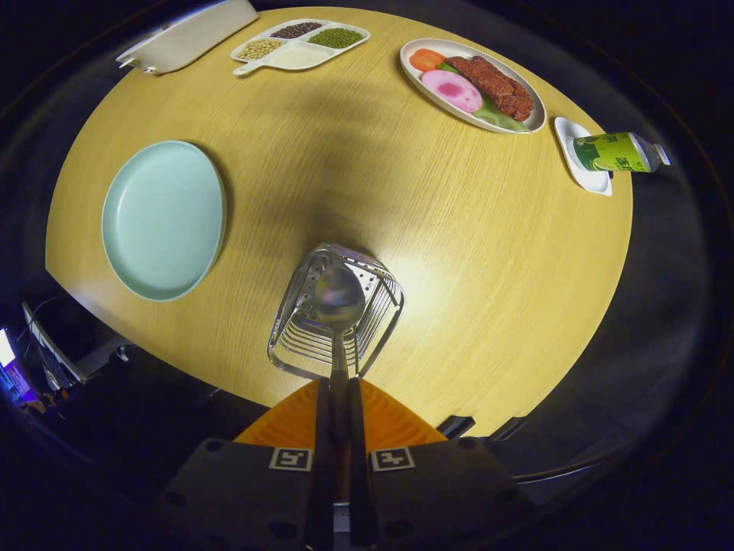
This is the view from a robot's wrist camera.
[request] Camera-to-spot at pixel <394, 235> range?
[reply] About 9.8 in.
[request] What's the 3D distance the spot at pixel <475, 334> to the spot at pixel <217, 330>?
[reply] About 12.6 in.
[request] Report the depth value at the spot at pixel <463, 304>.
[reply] About 10.7 in.
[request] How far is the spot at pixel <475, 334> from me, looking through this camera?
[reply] About 11.1 in.
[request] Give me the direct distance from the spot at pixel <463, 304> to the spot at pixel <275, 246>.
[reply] About 8.6 in.
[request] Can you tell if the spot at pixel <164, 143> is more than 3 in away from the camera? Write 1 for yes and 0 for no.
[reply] 1
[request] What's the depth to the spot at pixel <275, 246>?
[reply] About 9.7 in.
